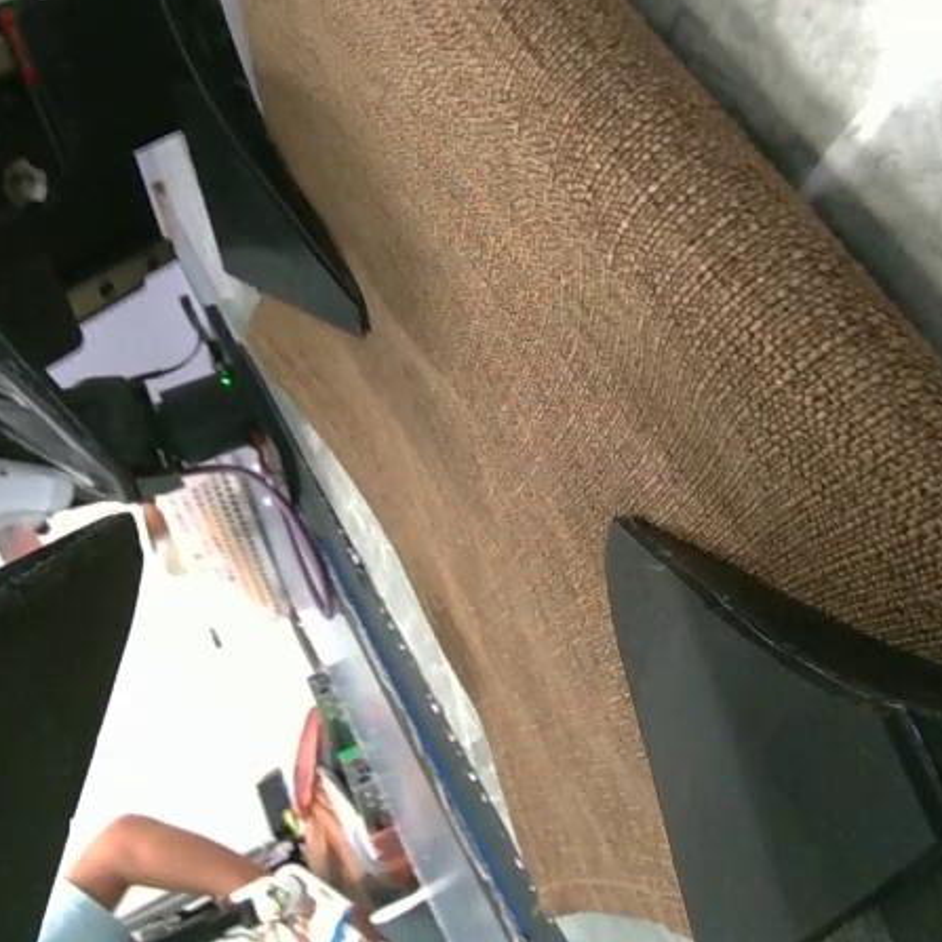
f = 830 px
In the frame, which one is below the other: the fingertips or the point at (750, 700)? the point at (750, 700)
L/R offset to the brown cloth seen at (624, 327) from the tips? 1.4 in right
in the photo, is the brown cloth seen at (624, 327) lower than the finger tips no
